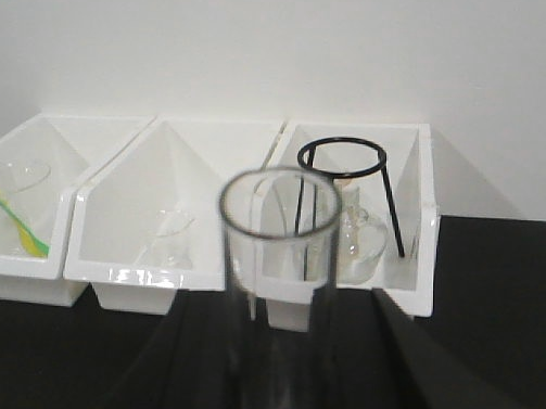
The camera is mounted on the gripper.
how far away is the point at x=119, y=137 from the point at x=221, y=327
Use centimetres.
Looks like 57 cm.

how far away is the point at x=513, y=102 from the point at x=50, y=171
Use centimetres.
Looks like 49 cm.

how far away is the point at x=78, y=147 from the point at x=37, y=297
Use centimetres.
Looks like 21 cm.

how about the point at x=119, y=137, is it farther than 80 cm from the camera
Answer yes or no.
no

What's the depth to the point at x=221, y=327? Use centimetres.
Maybe 10 cm.

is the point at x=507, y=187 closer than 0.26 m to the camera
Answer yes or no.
no

